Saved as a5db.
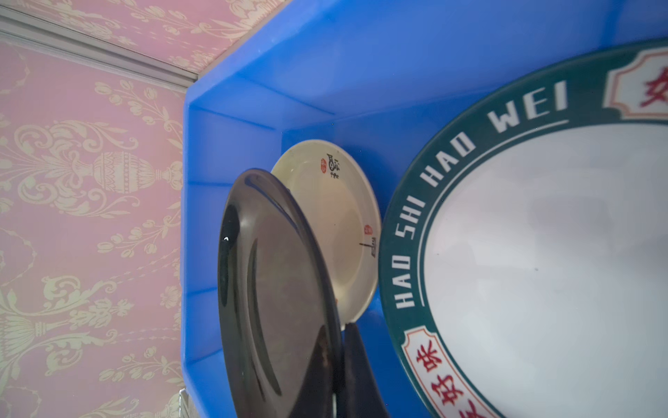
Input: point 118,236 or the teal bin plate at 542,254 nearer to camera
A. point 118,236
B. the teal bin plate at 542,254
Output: B.
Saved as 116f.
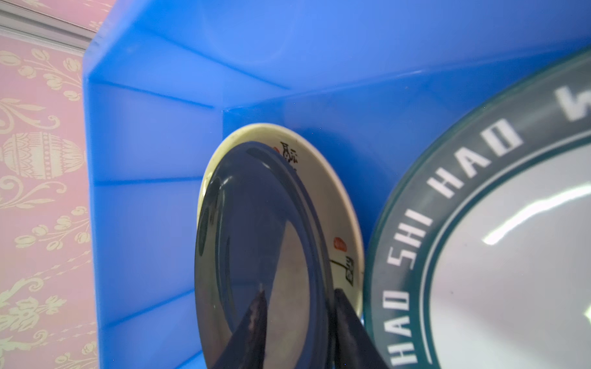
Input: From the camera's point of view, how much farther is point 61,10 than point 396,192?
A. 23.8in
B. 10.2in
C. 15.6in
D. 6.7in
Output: B.
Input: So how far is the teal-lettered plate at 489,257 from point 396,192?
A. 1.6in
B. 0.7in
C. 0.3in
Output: A.
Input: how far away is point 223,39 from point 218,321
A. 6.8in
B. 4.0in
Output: A.
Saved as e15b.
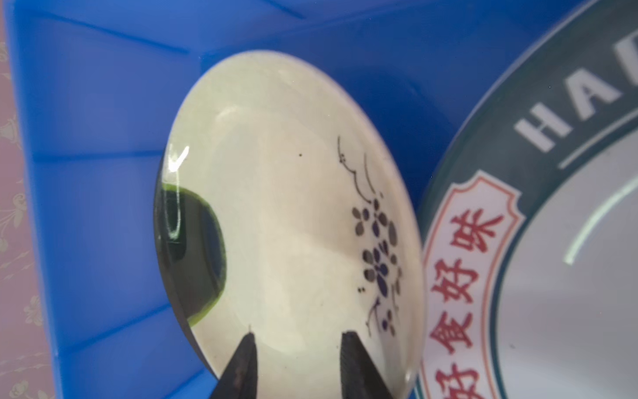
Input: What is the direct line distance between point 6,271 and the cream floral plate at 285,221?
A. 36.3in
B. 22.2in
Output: B.
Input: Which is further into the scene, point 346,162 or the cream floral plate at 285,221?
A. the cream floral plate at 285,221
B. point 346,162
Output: A.
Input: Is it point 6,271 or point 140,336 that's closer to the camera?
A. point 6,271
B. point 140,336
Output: B.
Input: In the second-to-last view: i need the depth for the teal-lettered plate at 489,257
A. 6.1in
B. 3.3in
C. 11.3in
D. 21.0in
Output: B.
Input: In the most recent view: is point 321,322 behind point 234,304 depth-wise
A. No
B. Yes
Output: A.
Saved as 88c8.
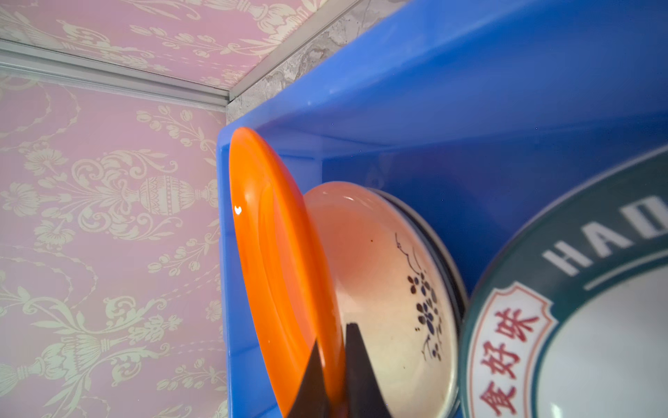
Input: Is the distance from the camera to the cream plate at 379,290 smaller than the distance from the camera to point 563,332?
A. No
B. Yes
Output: A.
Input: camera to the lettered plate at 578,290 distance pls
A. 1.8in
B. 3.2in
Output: B.
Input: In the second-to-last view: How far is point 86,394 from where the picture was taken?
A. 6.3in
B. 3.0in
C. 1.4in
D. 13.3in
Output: A.
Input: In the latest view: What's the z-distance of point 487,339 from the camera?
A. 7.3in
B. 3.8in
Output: B.
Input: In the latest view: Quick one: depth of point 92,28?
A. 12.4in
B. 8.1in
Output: A.
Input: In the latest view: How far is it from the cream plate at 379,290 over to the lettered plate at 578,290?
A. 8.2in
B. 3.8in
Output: B.
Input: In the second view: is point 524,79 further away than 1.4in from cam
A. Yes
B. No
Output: A.
